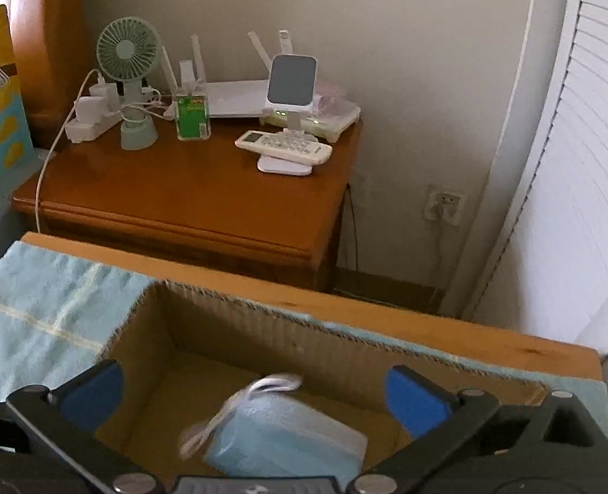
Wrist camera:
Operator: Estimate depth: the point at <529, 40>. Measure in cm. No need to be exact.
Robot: 56
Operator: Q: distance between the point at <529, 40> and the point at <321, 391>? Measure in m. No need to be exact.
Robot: 0.67
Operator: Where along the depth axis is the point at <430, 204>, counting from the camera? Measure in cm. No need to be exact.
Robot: 84
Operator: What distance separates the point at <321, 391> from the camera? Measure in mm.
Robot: 233
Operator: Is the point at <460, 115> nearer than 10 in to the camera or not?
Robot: Nope.
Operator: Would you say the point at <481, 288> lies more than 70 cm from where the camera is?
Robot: Yep.
